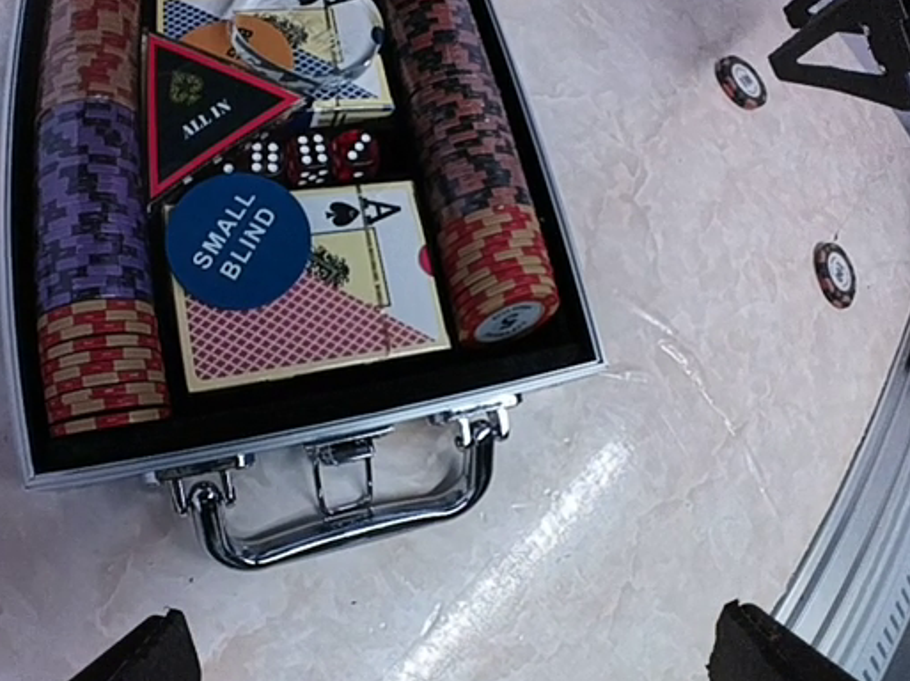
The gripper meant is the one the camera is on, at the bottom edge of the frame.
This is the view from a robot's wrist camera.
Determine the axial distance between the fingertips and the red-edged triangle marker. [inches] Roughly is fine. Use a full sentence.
The approach depth from the fingertips to the red-edged triangle marker is about 6 in.
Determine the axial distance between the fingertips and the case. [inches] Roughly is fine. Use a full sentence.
The approach depth from the fingertips to the case is about 4 in.
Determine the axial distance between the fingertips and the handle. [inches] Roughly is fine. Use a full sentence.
The approach depth from the fingertips to the handle is about 4 in.
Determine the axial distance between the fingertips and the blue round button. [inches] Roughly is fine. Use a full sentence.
The approach depth from the fingertips to the blue round button is about 5 in.
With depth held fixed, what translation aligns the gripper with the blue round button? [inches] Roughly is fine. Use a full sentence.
The horizontal and vertical correction to target the blue round button is 3 in to the left and 1 in up.
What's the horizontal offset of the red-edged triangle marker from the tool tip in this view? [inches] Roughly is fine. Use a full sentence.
The lateral move that lines the hand up with the red-edged triangle marker is 3 in to the left.
